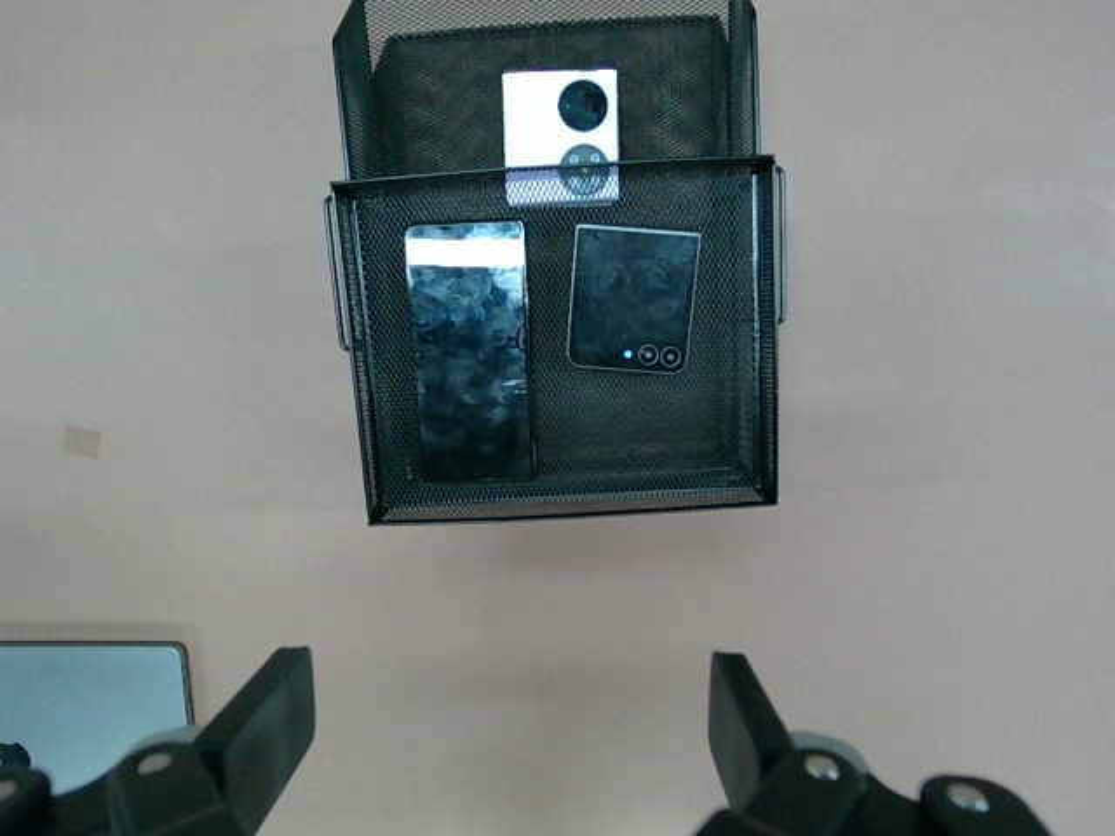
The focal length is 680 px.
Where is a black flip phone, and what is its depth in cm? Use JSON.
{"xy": [631, 296], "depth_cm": 40.1}
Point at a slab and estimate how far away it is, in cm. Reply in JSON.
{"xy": [467, 349], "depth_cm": 41.3}
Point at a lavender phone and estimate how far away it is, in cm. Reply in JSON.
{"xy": [561, 138], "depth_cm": 43.9}
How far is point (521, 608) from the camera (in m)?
0.575
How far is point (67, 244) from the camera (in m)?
0.532
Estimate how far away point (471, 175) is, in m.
0.377
